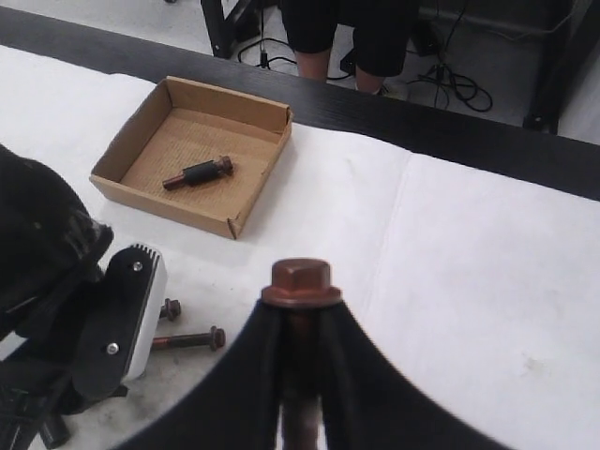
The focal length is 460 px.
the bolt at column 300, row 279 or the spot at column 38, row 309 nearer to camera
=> the bolt at column 300, row 279
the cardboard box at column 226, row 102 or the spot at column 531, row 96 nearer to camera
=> the cardboard box at column 226, row 102
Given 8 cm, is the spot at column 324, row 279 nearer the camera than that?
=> no
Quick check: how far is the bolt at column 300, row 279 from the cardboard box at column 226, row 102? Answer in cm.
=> about 44.0 cm
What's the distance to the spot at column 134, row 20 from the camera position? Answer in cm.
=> about 177.9 cm
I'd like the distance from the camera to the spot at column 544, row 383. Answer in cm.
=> about 37.4 cm
